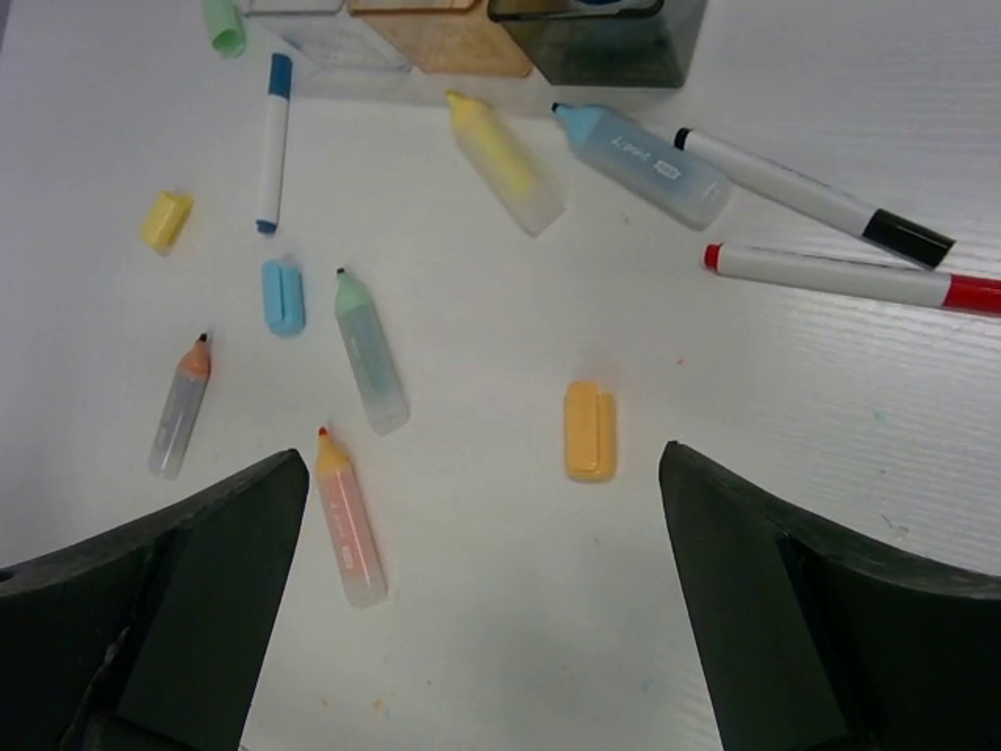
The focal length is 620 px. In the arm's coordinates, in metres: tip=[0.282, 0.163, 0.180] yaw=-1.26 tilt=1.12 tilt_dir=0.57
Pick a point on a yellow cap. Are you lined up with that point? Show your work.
Yellow cap: at (588, 410)
Going straight down, the gripper lands at: (649, 474)
Gap right in the image ≈ -0.023 m
Gap up in the image ≈ 0.029 m
Image right, in the arm's axes = (cos(yaw), sin(yaw)) = (cos(-1.26), sin(-1.26)) = (0.306, -0.952)
Image up, in the arm's axes = (-sin(yaw), cos(yaw)) = (0.952, 0.306)
Move = gap right * image right + gap up * image up = -0.023 * (0.306, -0.952) + 0.029 * (0.952, 0.306) = (0.021, 0.031) m
New position = tip + move = (0.282, 0.163) + (0.021, 0.031) = (0.303, 0.194) m
Distance to move = sqrt(0.021^2 + 0.031^2) = 0.037 m
Lined up (within 0.02 m)? 0.037 >= 0.02, so no
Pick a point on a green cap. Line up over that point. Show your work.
Green cap: at (224, 24)
Going straight down, the gripper lands at: (649, 474)
Gap right in the image ≈ -0.270 m
Gap up in the image ≈ 0.316 m
Image right, in the arm's axes = (cos(yaw), sin(yaw)) = (cos(-1.26), sin(-1.26)) = (0.306, -0.952)
Image up, in the arm's axes = (-sin(yaw), cos(yaw)) = (0.952, 0.306)
Move = gap right * image right + gap up * image up = -0.270 * (0.306, -0.952) + 0.316 * (0.952, 0.306) = (0.218, 0.354) m
New position = tip + move = (0.282, 0.163) + (0.218, 0.354) = (0.500, 0.517) m
Distance to move = sqrt(0.218^2 + 0.354^2) = 0.416 m
Already lined up (within 0.02 m)? 0.416 >= 0.02, so no
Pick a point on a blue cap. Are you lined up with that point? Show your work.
Blue cap: at (279, 85)
Going straight down, the gripper lands at: (649, 474)
Gap right in the image ≈ -0.226 m
Gap up in the image ≈ 0.261 m
Image right, in the arm's axes = (cos(yaw), sin(yaw)) = (cos(-1.26), sin(-1.26)) = (0.306, -0.952)
Image up, in the arm's axes = (-sin(yaw), cos(yaw)) = (0.952, 0.306)
Move = gap right * image right + gap up * image up = -0.226 * (0.306, -0.952) + 0.261 * (0.952, 0.306) = (0.179, 0.295) m
New position = tip + move = (0.282, 0.163) + (0.179, 0.295) = (0.461, 0.458) m
Distance to move = sqrt(0.179^2 + 0.295^2) = 0.345 m
Lined up (within 0.02 m)? 0.345 >= 0.02, so no
